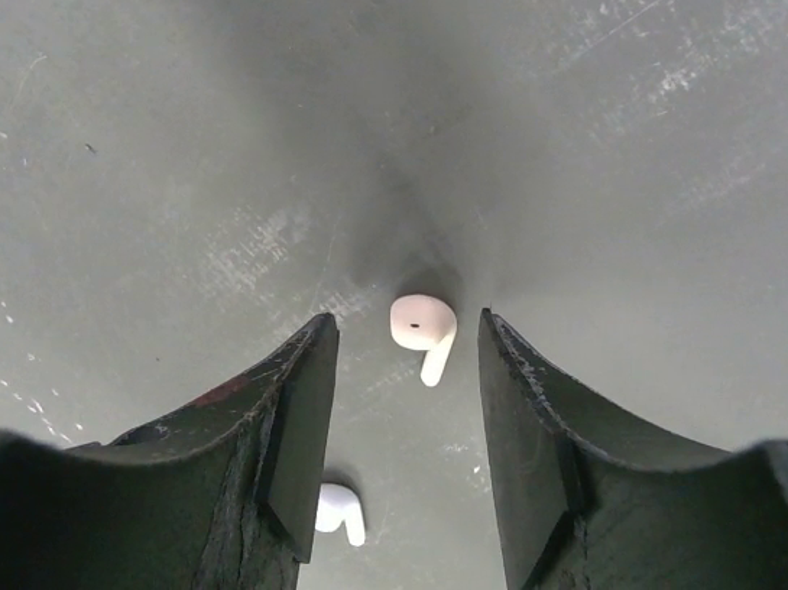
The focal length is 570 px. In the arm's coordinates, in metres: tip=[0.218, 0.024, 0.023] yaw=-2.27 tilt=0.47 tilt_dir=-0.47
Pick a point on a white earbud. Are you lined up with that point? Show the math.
White earbud: pixel (424, 323)
Where the gripper would land: (411, 311)
Error right in the image ≈ 0.004 m
Error up in the image ≈ -0.003 m
Image right, in the arm's axes = (cos(yaw), sin(yaw)) = (cos(-2.27), sin(-2.27)) = (-0.644, -0.765)
Image up, in the arm's axes = (-sin(yaw), cos(yaw)) = (0.765, -0.644)
Move = error right × image right + error up × image up = 0.004 × (-0.644, -0.765) + (-0.003) × (0.765, -0.644) = (-0.005, -0.001) m
Goal = tip + move = (0.218, 0.024) + (-0.005, -0.001) = (0.213, 0.023) m
Distance to move = √((-0.005)² + (-0.001)²) = 0.005 m
Lined up (within 0.02 m)? 0.005 < 0.02, so yes
